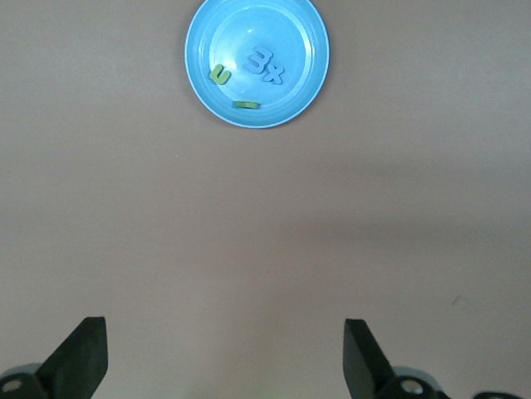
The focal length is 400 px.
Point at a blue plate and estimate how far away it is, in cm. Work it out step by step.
Position in the image: (278, 19)
Endpoints: (185, 52), (329, 52)
Apparent size = 329 - 185 = 144 px
True size ≈ 19.9 cm
Distance from the camera = focal length · true size / apparent size = 400 · 19.9 / 144 = 55.3 cm
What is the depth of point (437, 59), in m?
0.572
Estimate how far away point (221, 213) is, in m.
0.625
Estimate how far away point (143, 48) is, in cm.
58.0
